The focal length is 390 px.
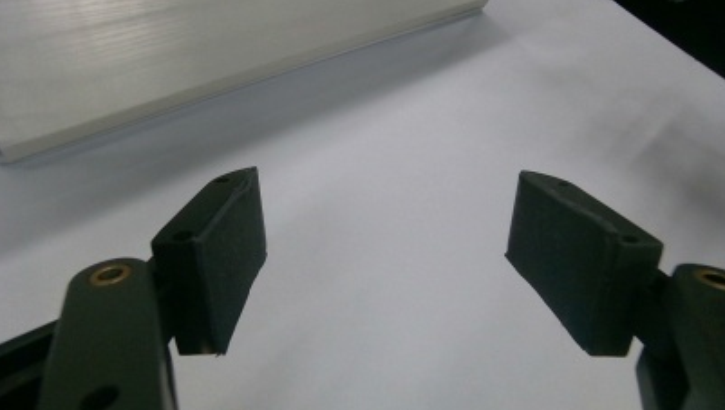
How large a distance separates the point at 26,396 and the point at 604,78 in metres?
0.463

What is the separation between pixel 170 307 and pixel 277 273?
120 mm

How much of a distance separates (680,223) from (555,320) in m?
0.164

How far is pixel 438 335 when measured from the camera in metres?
0.201

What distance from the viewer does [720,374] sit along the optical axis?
0.167 ft

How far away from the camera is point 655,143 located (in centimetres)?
35.1

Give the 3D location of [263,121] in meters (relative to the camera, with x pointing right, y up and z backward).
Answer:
(-0.061, 0.051, -0.242)

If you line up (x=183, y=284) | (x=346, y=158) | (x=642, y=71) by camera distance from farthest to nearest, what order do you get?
1. (x=642, y=71)
2. (x=346, y=158)
3. (x=183, y=284)

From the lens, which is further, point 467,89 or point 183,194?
point 467,89

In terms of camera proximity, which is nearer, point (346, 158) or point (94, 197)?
point (94, 197)

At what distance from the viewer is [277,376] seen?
0.171 metres

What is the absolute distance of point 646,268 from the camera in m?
0.074

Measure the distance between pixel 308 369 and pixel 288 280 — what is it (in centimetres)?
4.3

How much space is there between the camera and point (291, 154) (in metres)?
0.236

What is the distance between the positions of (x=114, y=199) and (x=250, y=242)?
0.438ft

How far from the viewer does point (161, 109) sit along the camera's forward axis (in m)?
0.217

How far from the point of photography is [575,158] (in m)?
0.308

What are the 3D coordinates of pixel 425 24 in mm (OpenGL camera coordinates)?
(54, 156, -337)

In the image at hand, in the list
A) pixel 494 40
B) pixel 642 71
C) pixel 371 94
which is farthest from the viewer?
pixel 642 71

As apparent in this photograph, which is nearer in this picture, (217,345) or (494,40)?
(217,345)

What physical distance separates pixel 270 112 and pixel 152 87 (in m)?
0.066

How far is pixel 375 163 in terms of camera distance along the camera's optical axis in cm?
25.0

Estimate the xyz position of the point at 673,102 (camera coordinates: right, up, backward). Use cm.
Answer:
(31.9, 10.6, -40.0)
